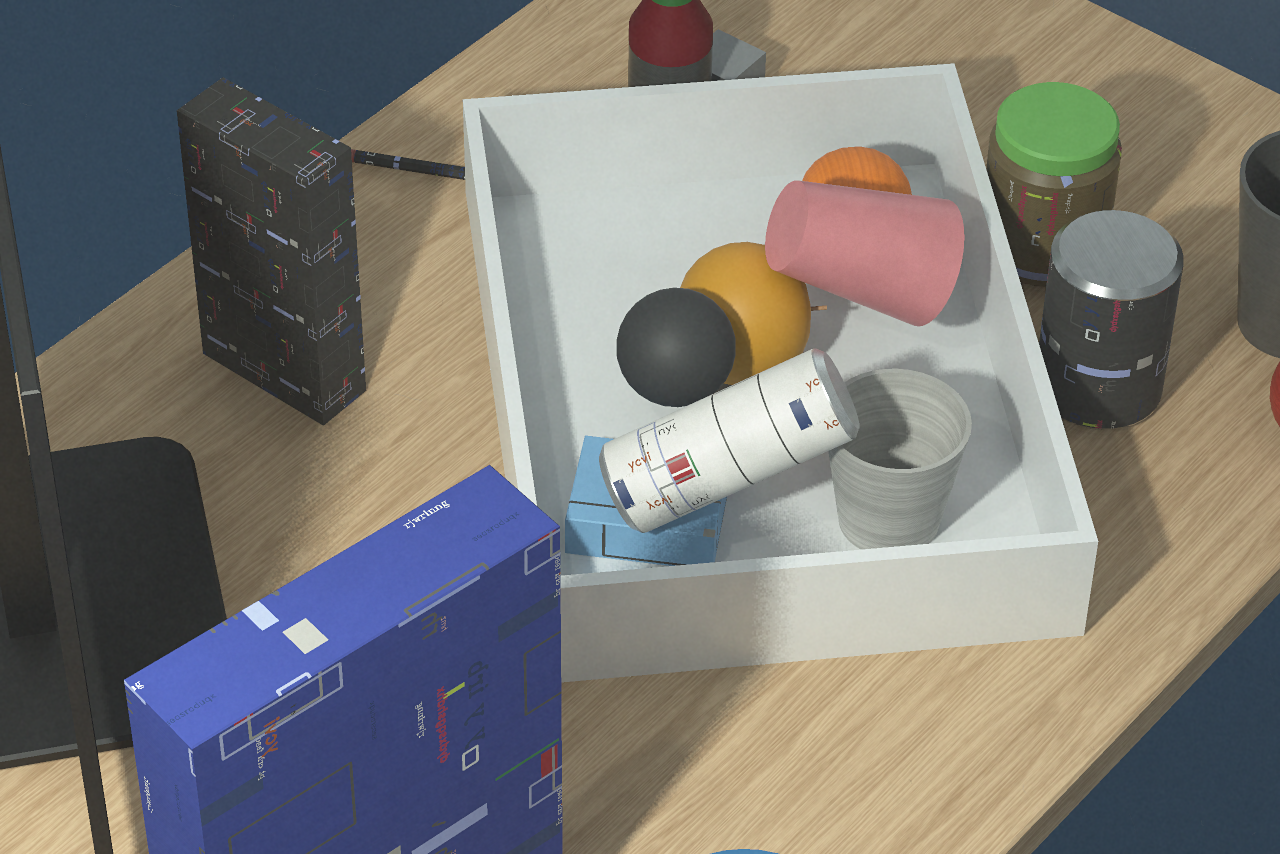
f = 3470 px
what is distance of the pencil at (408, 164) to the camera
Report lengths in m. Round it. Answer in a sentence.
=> Its depth is about 2.1 m.
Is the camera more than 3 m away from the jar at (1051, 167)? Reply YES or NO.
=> NO
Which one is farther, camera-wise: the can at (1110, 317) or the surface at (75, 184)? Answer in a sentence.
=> That would be the surface at (75, 184).
